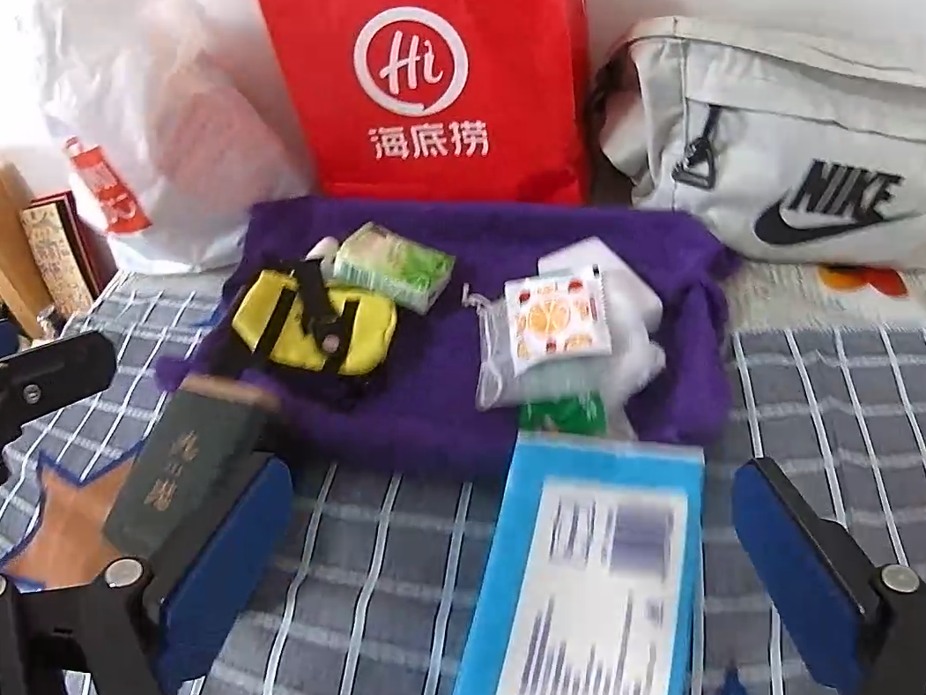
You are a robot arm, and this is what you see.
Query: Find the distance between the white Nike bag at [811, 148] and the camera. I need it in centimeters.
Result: 33 centimeters
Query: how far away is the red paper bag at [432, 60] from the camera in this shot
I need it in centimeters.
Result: 35 centimeters
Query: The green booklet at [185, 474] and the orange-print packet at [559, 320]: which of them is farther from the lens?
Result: the orange-print packet
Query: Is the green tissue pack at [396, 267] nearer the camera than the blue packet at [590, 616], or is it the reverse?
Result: the blue packet
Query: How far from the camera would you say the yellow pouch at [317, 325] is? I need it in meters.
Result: 0.34 meters
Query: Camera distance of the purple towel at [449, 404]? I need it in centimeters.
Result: 33 centimeters
